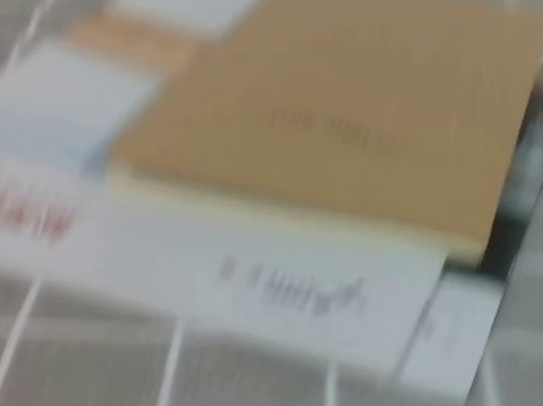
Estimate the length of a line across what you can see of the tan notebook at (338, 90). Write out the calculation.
Real span ≈ 14.0 cm
Opposite edges: (201, 55), (515, 136)
Apparent span = √((515 − 201)² + (136 − 55)²) = 324 px
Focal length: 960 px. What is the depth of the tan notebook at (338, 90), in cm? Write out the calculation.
Depth = focal length × real span / apparent span = 960 × 14.0 / 324 = 41.5 cm
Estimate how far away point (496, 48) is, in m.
0.45
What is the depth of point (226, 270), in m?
0.32
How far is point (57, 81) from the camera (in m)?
0.41
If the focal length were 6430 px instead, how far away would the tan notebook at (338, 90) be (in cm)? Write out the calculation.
Depth = focal length × real span / apparent span = 6430 × 14.0 / 324 = 277.8 cm
